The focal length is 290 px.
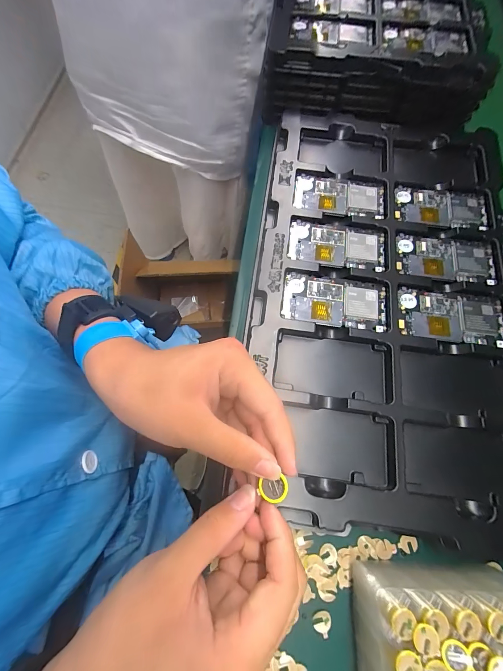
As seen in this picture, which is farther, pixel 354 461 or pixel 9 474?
pixel 354 461

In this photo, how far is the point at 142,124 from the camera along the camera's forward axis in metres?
0.586

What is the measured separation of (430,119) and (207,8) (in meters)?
0.392

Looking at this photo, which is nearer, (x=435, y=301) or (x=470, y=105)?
(x=435, y=301)

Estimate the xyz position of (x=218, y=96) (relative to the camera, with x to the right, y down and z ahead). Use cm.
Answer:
(-6.5, -46.6, 56.4)

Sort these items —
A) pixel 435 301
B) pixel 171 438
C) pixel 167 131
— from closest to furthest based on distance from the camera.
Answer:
pixel 171 438
pixel 435 301
pixel 167 131

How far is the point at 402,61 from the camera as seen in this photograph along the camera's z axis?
1.356 ft

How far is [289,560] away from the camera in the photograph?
0.565 ft

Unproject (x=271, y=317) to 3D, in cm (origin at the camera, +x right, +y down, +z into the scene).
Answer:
(2.4, -2.2, 34.3)

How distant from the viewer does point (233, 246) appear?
113.9cm

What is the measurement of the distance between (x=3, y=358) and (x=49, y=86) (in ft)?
4.189

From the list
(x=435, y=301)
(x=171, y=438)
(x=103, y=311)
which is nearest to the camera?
(x=171, y=438)

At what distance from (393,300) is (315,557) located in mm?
299

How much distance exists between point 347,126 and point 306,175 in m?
0.115

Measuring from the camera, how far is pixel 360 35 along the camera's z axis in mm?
452

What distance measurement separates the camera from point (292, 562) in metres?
0.172

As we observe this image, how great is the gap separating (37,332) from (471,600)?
0.422 m

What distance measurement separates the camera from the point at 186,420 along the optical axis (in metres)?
0.183

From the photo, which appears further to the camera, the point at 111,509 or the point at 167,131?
the point at 167,131

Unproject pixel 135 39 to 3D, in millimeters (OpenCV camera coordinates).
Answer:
(-190, -485, 475)

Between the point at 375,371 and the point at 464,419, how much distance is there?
0.101 m

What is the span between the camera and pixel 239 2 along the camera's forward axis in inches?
18.60

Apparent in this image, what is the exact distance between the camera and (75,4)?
48.6 cm
